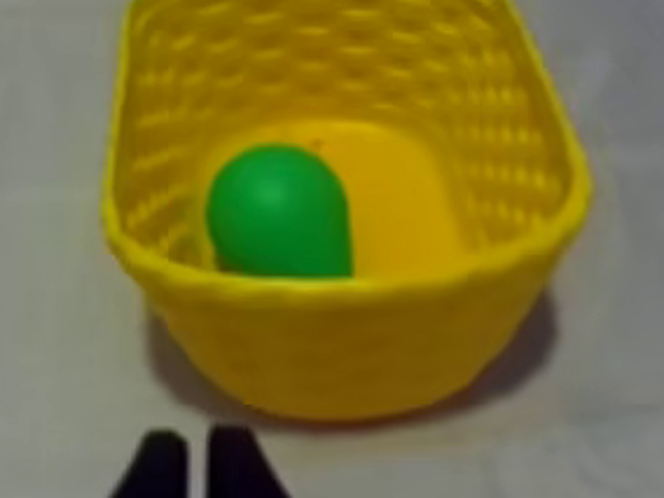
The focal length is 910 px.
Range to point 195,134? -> 46.2 cm.
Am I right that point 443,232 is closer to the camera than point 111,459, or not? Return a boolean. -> False
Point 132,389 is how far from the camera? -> 37.8 cm.
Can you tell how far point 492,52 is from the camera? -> 43.0 cm.
